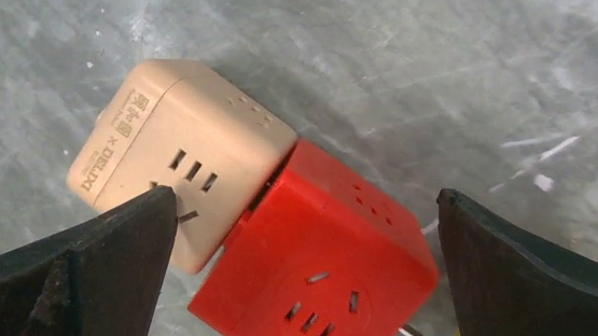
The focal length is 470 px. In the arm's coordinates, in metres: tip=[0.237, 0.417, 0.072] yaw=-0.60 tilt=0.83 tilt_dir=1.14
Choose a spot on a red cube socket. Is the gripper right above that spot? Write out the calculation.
Red cube socket: at (322, 277)
Going straight down, the gripper lands at: (305, 198)
Gap right in the picture: about 0.006 m
Gap up in the picture: about -0.023 m
Picture right, in the arm's axes = (cos(yaw), sin(yaw)) = (cos(-0.60), sin(-0.60)) = (0.825, -0.565)
Picture up, in the arm's axes = (-sin(yaw), cos(yaw)) = (0.565, 0.825)
Move = gap right * picture right + gap up * picture up = 0.006 * (0.825, -0.565) + (-0.023) * (0.565, 0.825) = (-0.008, -0.022) m
Goal = tip + move = (0.237, 0.417) + (-0.008, -0.022) = (0.229, 0.395) m
Length of the move = sqrt((-0.008)^2 + (-0.022)^2) = 0.023 m
Lined up (within 0.02 m)? 0.023 >= 0.02, so no
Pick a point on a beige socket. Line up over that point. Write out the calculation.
Beige socket: at (185, 137)
Going straight down, the gripper lands at: (305, 198)
Gap right in the picture: about -0.039 m
Gap up in the picture: about 0.020 m
Picture right, in the arm's axes = (cos(yaw), sin(yaw)) = (cos(-0.60), sin(-0.60)) = (0.825, -0.565)
Picture up, in the arm's axes = (-sin(yaw), cos(yaw)) = (0.565, 0.825)
Move = gap right * picture right + gap up * picture up = -0.039 * (0.825, -0.565) + 0.020 * (0.565, 0.825) = (-0.021, 0.039) m
Goal = tip + move = (0.237, 0.417) + (-0.021, 0.039) = (0.216, 0.456) m
Length of the move = sqrt((-0.021)^2 + 0.039^2) = 0.044 m
Lined up to begin with (within 0.02 m)? 0.044 >= 0.02, so no
